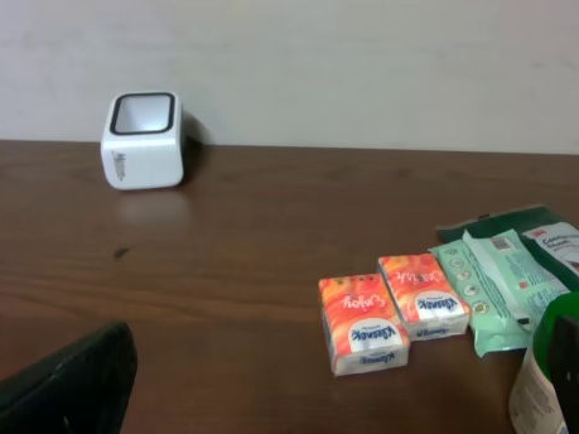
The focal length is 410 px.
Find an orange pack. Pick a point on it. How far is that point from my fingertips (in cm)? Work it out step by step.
Where the fingertips would meet: pixel (333, 355), depth ~ 9.5 cm
Orange pack: pixel (365, 332), depth ~ 28.1 cm
Ahead = object depth - fingertip depth = 28.1 - 9.5 = 18.6 cm
Right of the fingertips ~ 2.1 cm
Down from the fingertips ~ 5.2 cm
Distance = sqrt(ahead**2 + right**2 + down**2) = sqrt(18.6**2 + 2.1**2 + 5.2**2) = 19.4 cm
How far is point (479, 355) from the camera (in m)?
0.30
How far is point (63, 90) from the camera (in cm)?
58.7
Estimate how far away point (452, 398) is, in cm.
27.0
